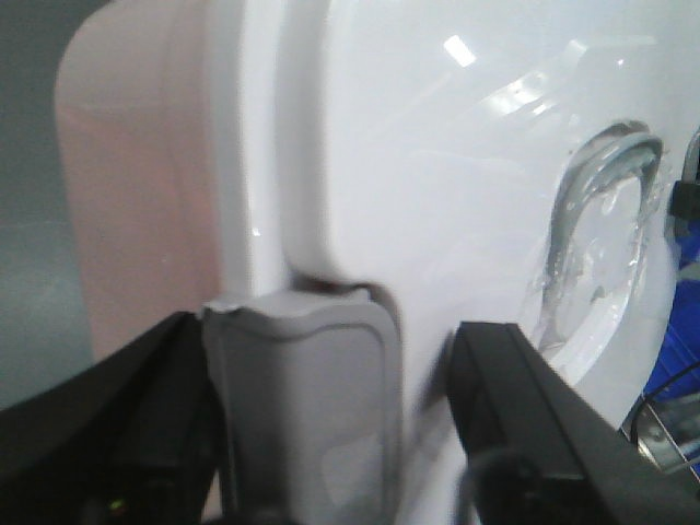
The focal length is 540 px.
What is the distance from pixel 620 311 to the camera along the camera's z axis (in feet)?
0.755

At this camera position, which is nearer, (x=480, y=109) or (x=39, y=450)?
(x=39, y=450)

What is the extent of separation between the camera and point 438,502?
0.423ft

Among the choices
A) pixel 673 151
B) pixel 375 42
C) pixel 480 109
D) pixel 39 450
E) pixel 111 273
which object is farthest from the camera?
pixel 673 151

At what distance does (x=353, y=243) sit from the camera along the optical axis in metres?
0.089

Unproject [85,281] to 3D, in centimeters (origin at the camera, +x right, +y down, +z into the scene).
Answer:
(-7.3, 1.2, 15.6)

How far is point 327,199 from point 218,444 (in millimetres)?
45

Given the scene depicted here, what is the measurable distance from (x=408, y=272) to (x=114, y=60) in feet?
0.237

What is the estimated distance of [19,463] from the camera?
0.061m

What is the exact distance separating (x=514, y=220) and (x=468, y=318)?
0.030 m

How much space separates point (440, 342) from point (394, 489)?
3.0 centimetres

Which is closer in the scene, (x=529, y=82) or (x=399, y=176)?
(x=399, y=176)

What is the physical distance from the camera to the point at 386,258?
0.311ft

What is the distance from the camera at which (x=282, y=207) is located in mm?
84

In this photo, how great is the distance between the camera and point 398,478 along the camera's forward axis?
10.8 cm

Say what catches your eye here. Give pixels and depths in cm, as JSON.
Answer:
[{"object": "grey latch", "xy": [300, 404], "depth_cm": 8.3}]

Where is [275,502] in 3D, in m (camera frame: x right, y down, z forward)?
(-0.011, 0.044, 0.091)

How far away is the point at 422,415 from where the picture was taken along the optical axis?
112mm
